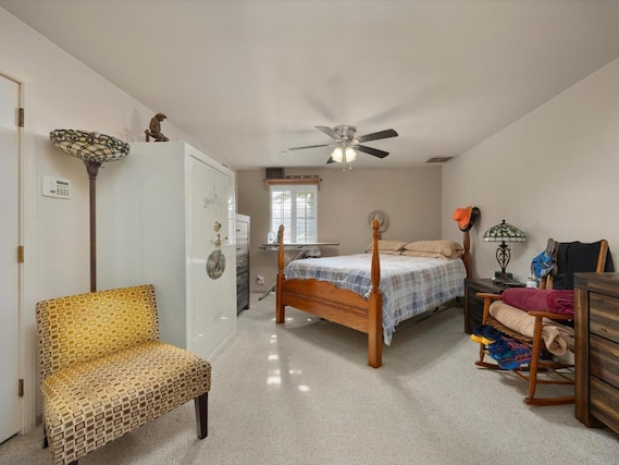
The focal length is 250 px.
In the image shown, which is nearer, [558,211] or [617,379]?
[617,379]

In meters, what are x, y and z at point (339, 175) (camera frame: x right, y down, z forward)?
(0.61, -1.10, 4.85)

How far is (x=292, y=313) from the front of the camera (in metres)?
3.69

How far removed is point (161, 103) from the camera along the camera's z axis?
251 centimetres

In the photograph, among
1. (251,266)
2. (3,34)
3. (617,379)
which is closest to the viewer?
(617,379)

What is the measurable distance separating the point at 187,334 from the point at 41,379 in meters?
0.76

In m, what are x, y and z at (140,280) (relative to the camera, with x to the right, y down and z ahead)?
(-1.25, 0.36, 1.92)

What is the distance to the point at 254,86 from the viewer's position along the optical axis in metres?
2.14

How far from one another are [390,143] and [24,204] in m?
3.57

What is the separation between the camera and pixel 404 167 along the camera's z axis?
4.69m

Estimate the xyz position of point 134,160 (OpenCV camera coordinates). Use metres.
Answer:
(-1.31, -0.54, 1.94)

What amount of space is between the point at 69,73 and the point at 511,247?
440 cm

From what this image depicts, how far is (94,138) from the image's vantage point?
160cm

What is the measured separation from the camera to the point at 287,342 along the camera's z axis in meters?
2.67

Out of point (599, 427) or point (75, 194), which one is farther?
point (75, 194)

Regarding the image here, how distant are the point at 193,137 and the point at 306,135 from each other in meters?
1.50

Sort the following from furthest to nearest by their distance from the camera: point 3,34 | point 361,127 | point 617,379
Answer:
1. point 361,127
2. point 3,34
3. point 617,379

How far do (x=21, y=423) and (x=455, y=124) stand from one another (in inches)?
171

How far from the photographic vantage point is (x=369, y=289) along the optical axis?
7.33 feet

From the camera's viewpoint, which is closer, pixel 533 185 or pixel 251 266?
pixel 533 185

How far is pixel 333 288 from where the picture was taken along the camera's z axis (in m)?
2.57

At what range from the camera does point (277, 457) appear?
1286mm

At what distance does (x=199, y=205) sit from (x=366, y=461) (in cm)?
200
